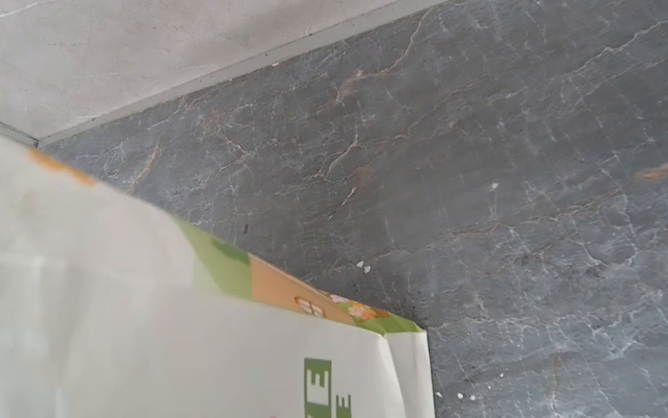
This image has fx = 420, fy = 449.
Input: Say the depth of pixel (31,406).
[A] 1cm
[B] 9cm
[C] 2cm
[D] 4cm
Output: B
Input: Let me know the depth of pixel (495,169).
[A] 50cm
[B] 10cm
[C] 29cm
[D] 17cm
Output: C
Input: From the camera's point of view, is pixel (477,260) more than 14cm away?
[A] Yes
[B] No
Output: A
Input: So how far away from us is pixel (396,111) in this picture?
[A] 51cm
[B] 35cm
Output: B
Input: What depth would a depth sensor at the camera report for pixel (361,348)?
[A] 52cm
[B] 34cm
[C] 14cm
[D] 22cm
Output: D
